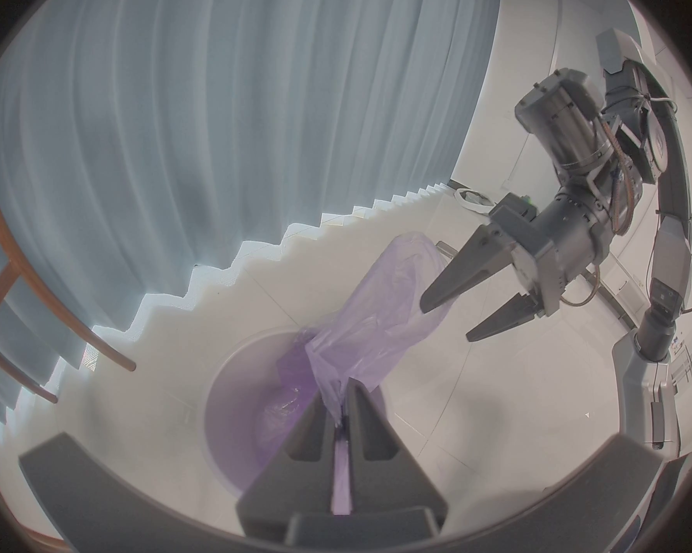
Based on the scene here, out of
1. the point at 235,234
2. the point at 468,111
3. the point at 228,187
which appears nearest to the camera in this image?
the point at 228,187

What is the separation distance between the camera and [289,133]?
50.1 cm

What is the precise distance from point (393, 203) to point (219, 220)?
1.05 meters

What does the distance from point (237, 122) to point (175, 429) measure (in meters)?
0.74

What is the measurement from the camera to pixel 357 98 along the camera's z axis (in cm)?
57.4

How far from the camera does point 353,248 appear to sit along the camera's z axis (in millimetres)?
817

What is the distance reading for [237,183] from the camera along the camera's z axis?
506mm

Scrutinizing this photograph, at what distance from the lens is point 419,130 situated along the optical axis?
958 millimetres

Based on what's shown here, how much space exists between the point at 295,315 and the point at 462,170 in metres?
2.03

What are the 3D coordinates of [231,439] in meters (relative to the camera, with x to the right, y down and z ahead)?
(-0.144, 0.210, 0.189)

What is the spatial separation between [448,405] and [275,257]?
705 millimetres

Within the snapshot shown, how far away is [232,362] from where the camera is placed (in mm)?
219

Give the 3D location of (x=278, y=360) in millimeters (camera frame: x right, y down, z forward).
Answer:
(-101, 128, 280)

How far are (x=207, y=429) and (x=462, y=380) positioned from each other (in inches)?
23.06

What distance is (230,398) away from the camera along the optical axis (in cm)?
22.0

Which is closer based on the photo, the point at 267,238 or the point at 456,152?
the point at 267,238

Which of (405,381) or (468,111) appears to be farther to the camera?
(468,111)

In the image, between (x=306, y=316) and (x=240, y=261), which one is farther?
(x=240, y=261)

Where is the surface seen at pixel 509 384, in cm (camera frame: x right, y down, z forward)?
(52.3, 33.9, 48.7)

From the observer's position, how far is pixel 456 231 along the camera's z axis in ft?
3.77

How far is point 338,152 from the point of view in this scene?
2.288 feet

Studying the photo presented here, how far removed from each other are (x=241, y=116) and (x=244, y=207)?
27.3 cm

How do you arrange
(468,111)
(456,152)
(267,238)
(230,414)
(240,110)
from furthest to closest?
(456,152) > (468,111) > (267,238) > (240,110) > (230,414)
